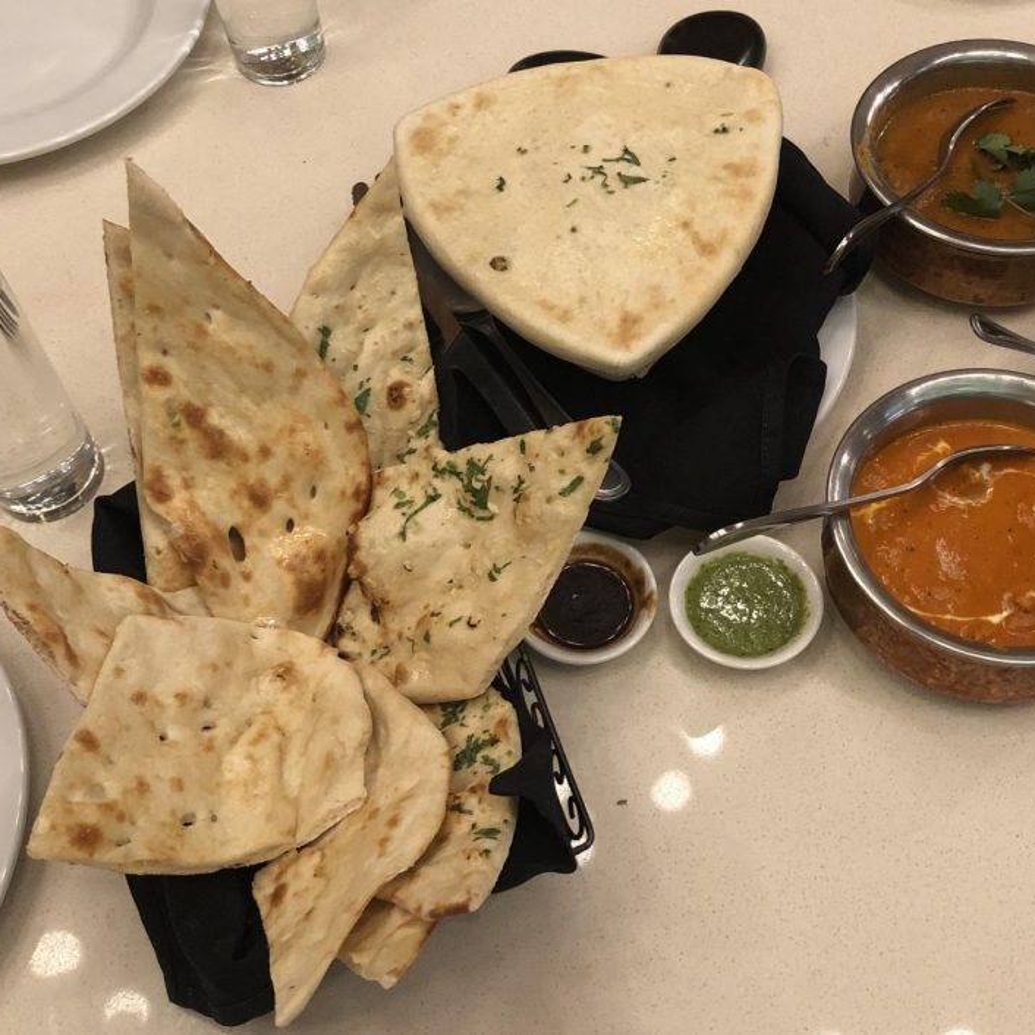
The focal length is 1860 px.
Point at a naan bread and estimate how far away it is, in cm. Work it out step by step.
Position in the image: (238, 428)
Edges: (132, 164), (317, 635)
Span in the image = sqrt((317 - 132)^2 + (635 - 164)^2) = 506 px
Actual span ≈ 20.5 cm
Distance from the camera = focal length * actual span / span in the image = 1860 * 20.5 / 506 = 75.4 cm
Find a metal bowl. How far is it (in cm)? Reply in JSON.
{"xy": [955, 651], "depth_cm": 76.0}
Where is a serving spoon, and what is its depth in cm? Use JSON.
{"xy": [855, 502], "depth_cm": 79.3}
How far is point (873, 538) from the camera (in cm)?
80.5
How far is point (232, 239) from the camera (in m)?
0.961
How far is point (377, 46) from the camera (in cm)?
104.1
